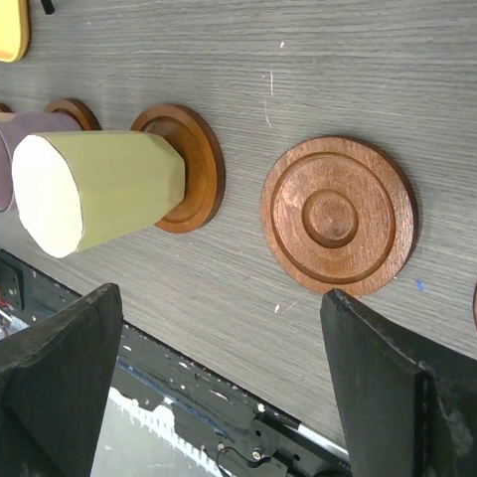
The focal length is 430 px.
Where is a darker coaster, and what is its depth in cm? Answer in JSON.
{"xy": [171, 121], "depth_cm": 34.8}
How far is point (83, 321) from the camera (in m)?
0.111
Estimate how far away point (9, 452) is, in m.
0.074
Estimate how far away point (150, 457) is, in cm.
53.7
